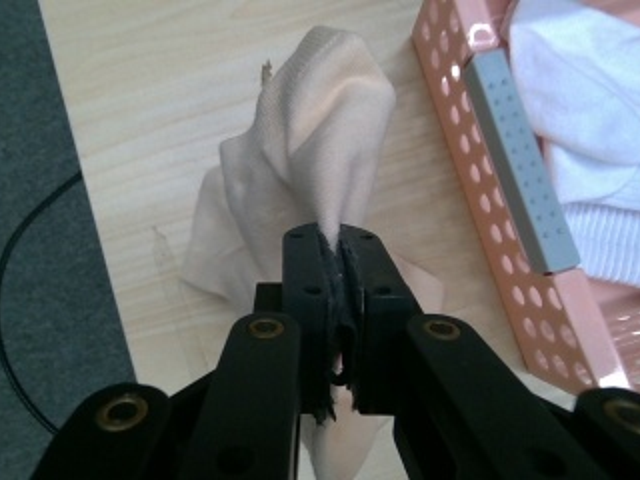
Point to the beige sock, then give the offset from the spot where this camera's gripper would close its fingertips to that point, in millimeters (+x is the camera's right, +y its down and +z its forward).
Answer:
(321, 151), offset (-1, -32, 7)

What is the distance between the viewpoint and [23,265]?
83.9 centimetres

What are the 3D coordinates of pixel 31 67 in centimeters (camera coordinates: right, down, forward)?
(-61.9, -37.1, 88.4)

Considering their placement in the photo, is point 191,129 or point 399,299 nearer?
point 399,299

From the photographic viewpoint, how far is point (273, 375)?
0.06 meters

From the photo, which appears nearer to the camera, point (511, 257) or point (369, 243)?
point (369, 243)

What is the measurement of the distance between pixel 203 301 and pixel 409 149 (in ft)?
0.44

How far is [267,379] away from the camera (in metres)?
0.06

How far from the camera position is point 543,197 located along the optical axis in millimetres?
149

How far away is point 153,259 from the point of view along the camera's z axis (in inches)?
8.76

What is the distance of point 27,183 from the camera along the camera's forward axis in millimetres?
857

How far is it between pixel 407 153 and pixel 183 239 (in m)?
0.13

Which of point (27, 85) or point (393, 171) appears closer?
point (393, 171)

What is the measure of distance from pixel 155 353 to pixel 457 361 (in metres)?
0.19

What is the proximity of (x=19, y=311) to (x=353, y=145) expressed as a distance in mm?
951

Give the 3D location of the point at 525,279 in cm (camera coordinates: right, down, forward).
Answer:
(8.8, 1.7, 19.4)

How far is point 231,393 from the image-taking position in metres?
0.06

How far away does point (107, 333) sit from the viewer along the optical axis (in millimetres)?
831
